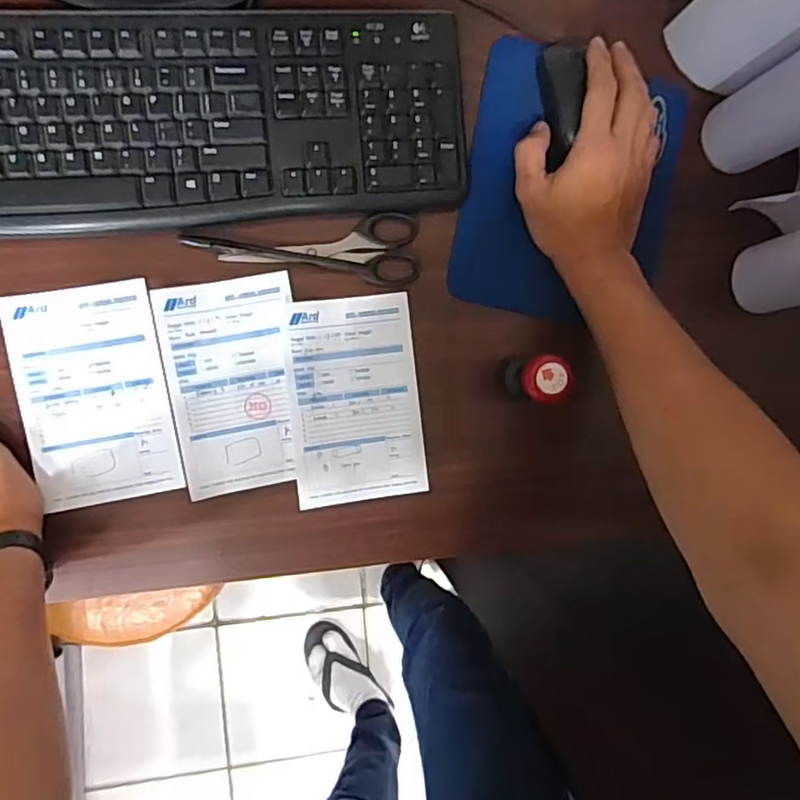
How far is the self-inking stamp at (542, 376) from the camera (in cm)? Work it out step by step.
Endpoints: (502, 378), (573, 378)
Actual size ≈ 5.4 cm
Size in pixels = 573 - 502 = 71 px
Focal length ≈ 600 px
Distance = focal length × actual size / size in pixels = 600 × 5.4 / 71 = 45.6 cm
